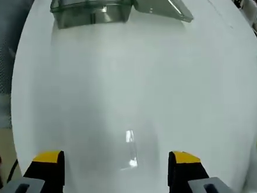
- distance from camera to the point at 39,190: 0.036 m
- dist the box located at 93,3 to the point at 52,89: 0.124 m
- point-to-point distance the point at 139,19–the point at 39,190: 0.245 m
